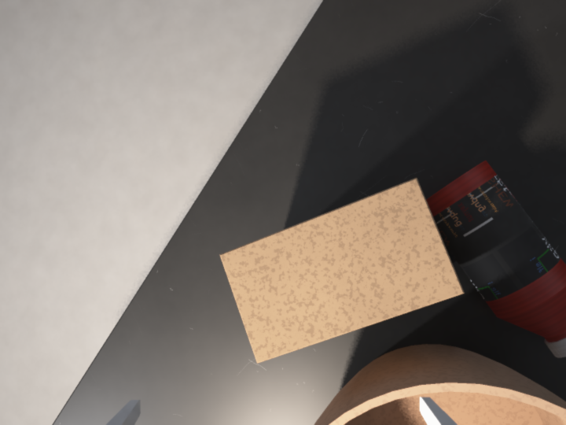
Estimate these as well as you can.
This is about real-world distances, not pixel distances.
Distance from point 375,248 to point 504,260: 14.2 cm
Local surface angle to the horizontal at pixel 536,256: 25°
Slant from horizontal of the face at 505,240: 3°
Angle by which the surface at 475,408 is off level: 0°
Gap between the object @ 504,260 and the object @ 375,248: 0.5 cm
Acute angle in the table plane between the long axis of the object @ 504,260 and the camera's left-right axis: 56°
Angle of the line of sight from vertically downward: 13°
